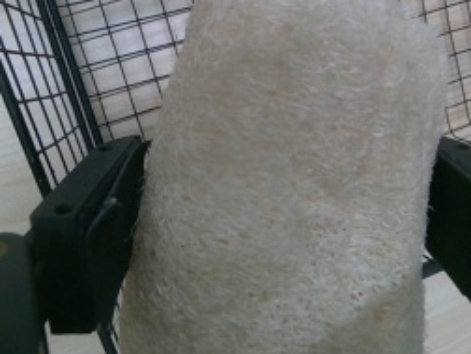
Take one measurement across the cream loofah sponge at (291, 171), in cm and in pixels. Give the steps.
Actual size ≈ 5.6 cm
Edge pixels: (147, 158), (428, 185)
Apparent size = √((428 - 147)² + (185 - 158)²) = 282 px
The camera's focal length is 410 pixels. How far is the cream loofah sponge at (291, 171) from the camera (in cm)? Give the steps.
Distance = focal length × actual size / apparent size = 410 × 5.6 / 282 = 8.1 cm
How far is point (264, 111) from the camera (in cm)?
7.5
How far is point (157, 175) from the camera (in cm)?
8.1
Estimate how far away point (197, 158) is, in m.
0.08
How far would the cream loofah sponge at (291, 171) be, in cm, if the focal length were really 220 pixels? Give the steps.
Distance = focal length × actual size / apparent size = 220 × 5.6 / 282 = 4.4 cm
